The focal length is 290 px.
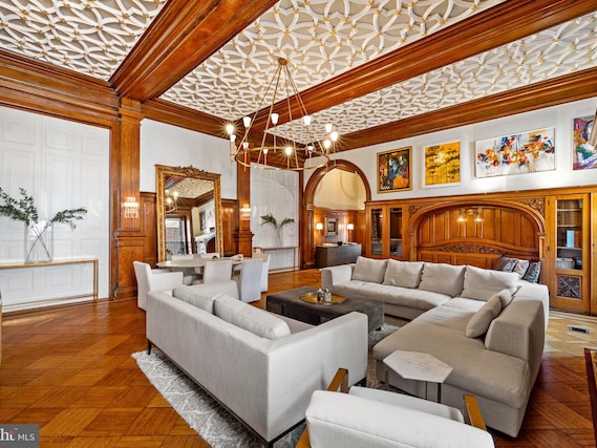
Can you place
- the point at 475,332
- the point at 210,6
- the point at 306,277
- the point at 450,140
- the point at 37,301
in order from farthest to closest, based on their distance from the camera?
the point at 306,277
the point at 450,140
the point at 37,301
the point at 210,6
the point at 475,332

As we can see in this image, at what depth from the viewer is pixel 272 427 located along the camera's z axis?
1537mm

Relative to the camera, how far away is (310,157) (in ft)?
27.7

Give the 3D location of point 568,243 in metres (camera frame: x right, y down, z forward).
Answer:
(4.41, 0.33, 4.68)

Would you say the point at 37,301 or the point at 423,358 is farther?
the point at 37,301

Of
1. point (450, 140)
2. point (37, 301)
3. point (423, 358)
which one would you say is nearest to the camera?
point (423, 358)

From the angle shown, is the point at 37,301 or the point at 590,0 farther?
the point at 37,301

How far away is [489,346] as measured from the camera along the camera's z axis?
2168mm

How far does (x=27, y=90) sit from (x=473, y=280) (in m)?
6.92

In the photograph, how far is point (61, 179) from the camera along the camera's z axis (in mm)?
4705

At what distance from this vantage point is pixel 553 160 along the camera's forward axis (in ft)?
15.6

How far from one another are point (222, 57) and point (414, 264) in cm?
417

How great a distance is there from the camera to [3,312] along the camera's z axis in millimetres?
4175

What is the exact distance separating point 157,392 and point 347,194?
10.2 m

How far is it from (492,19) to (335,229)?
27.9 feet

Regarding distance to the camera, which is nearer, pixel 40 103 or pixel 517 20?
pixel 517 20

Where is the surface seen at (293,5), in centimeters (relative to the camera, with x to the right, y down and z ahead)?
(-5, -232, 309)

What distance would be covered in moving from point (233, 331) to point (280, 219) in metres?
6.52

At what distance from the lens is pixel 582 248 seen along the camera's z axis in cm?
450

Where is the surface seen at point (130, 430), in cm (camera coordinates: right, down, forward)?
(-108, 134, 189)

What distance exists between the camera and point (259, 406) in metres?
1.56

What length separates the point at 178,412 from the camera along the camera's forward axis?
81.0 inches

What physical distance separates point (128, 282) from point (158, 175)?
209 centimetres
